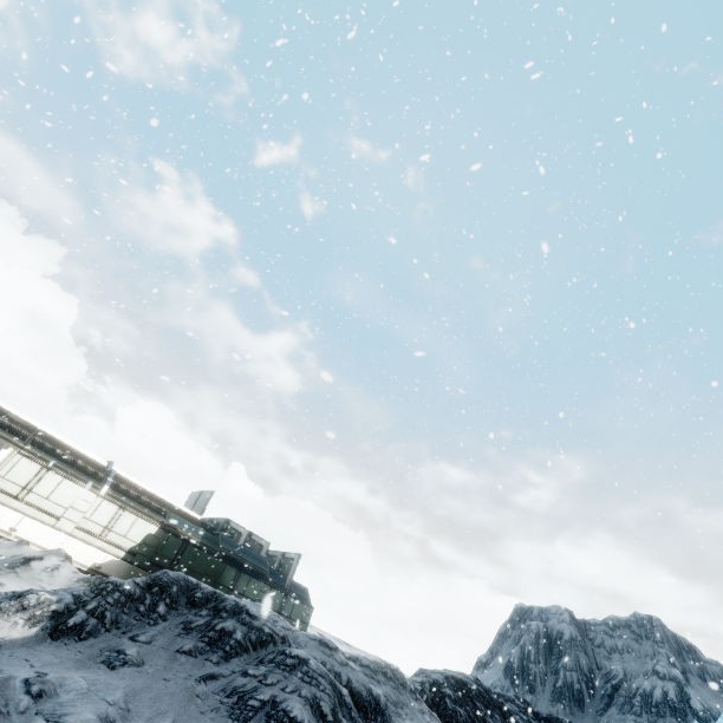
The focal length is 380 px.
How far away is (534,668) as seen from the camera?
1092 inches

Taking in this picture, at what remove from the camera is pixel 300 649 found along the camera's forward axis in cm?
536

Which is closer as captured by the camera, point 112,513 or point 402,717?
point 402,717

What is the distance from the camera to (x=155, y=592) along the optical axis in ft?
17.3

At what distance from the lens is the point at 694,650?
29.1 meters

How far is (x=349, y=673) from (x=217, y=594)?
225 centimetres

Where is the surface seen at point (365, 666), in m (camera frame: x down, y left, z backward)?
(5.38, -0.07, -6.69)

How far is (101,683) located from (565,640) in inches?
1411

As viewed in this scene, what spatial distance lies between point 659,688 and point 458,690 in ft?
60.1

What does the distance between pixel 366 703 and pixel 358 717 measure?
1.33 feet

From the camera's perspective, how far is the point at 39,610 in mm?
4339

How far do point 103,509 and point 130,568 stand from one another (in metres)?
2.98

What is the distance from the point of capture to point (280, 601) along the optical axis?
869 inches

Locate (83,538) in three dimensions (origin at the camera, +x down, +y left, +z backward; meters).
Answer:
(7.62, 11.96, -16.27)

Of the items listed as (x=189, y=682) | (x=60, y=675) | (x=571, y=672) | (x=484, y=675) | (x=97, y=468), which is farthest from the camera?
(x=484, y=675)

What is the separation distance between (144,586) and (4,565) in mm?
10288

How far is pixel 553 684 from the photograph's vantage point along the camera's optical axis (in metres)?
26.6

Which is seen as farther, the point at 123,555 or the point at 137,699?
the point at 123,555

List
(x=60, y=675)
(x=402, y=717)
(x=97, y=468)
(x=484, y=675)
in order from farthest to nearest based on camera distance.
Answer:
(x=484, y=675), (x=97, y=468), (x=402, y=717), (x=60, y=675)

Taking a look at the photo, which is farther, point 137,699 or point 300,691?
point 300,691

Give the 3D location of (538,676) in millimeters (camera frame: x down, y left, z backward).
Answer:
(22517, -12576, -27253)

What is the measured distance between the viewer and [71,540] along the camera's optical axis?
15968mm

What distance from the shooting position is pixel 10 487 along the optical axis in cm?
1500
